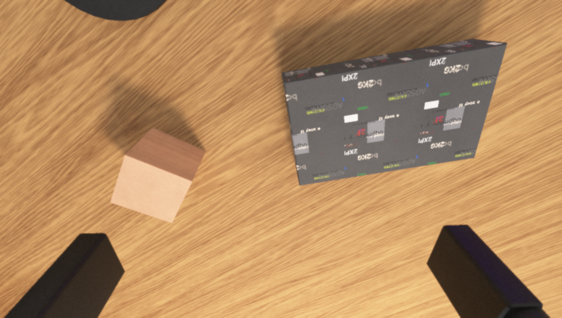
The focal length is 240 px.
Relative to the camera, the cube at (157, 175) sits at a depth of 0.172m.
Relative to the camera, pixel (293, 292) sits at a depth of 0.331m.
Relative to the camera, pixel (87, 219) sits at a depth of 0.248m.
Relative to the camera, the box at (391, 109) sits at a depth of 0.171m.
